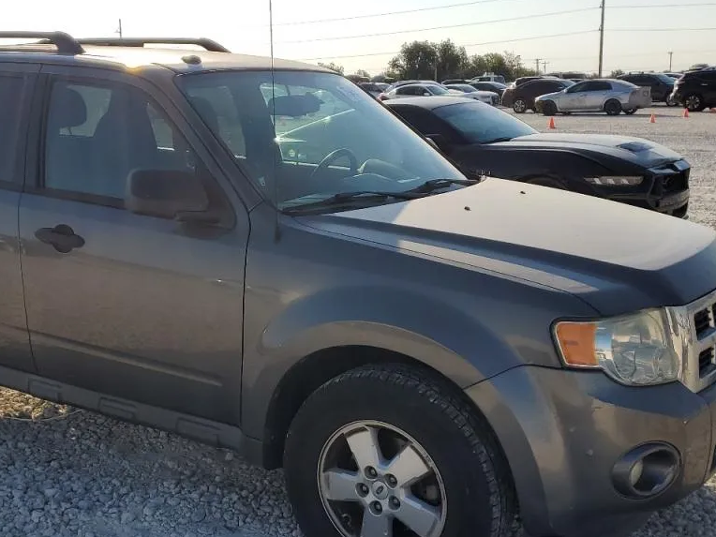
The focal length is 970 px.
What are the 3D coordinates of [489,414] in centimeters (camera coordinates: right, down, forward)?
(43, 48, 316)

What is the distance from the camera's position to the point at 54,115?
4177 mm

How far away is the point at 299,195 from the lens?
3.80 meters

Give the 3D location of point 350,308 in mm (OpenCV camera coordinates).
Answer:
(-25, 140, 3341)

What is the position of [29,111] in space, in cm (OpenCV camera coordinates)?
(-146, -70, 423)

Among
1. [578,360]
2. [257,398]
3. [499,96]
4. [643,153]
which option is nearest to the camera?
[578,360]

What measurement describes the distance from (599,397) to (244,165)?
161cm

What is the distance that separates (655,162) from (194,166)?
653 centimetres

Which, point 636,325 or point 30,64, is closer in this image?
point 636,325

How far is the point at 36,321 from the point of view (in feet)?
13.7

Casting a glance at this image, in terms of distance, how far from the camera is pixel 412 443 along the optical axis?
3322 mm

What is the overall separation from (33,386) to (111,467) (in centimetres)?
57

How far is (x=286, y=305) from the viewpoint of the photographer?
11.5 ft

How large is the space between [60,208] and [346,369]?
1441mm

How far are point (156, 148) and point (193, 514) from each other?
5.14ft

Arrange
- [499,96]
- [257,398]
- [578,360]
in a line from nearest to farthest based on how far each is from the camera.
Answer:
[578,360] < [257,398] < [499,96]

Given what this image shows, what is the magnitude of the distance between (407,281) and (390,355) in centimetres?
30

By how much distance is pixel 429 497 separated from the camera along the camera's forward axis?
3376mm

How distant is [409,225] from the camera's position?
3.58 meters

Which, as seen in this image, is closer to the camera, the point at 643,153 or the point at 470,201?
the point at 470,201

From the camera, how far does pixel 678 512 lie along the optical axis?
4.17 metres

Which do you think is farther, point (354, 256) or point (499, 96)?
point (499, 96)

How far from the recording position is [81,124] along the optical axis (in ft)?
13.5
